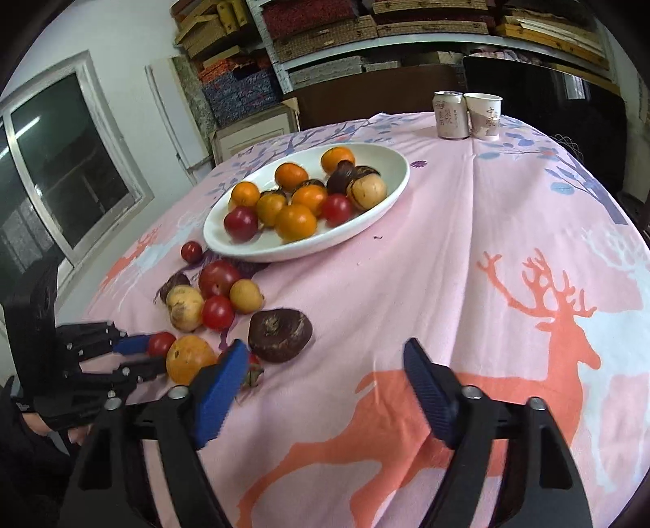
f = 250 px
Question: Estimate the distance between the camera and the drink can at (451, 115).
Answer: 13.1 inches

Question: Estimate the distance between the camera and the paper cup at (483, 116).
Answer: 12.0 inches

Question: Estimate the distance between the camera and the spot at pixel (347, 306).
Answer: 7.1 inches

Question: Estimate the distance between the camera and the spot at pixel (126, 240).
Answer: 40.3 inches

